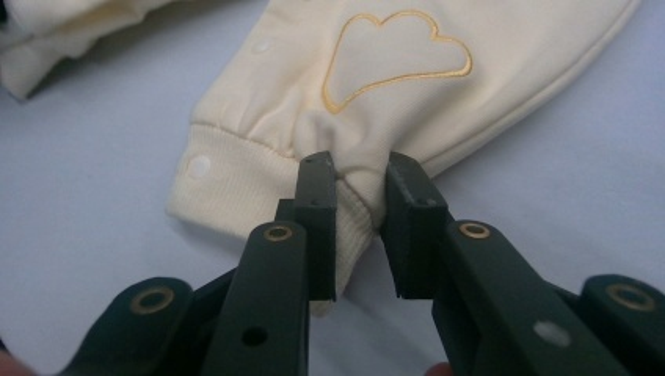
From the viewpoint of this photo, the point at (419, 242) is 7.7 cm away.
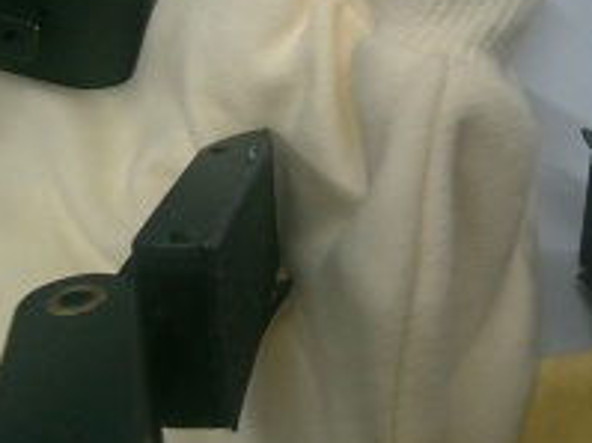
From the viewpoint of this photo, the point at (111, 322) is 6.7 cm away.
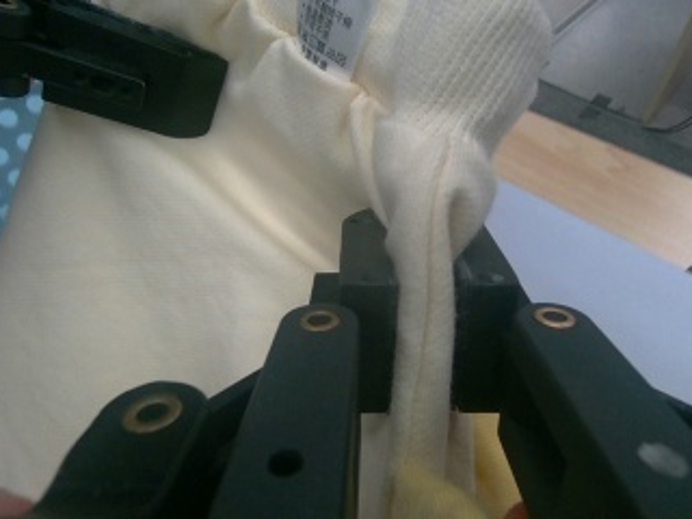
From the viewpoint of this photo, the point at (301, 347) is 6.8 cm away.
